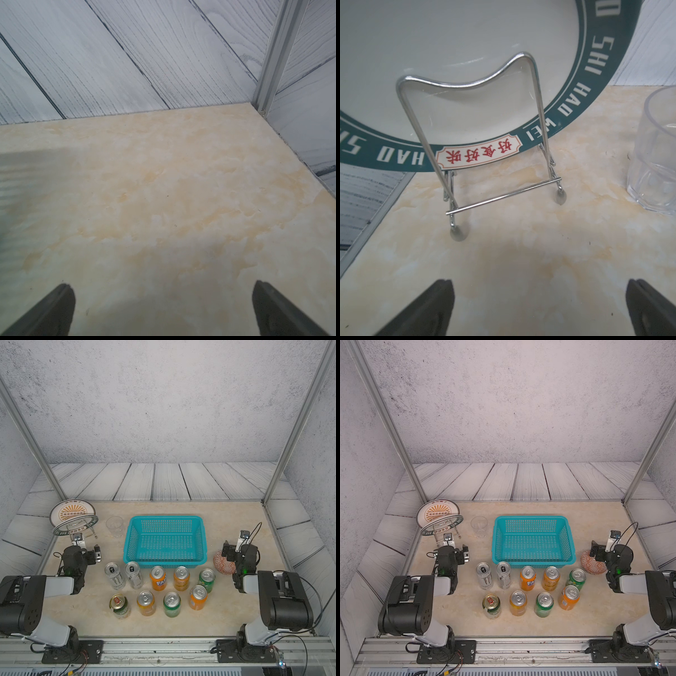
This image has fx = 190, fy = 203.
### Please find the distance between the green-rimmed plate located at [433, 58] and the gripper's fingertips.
The gap between the jaw tips and the green-rimmed plate located at [433, 58] is about 4.8 in.

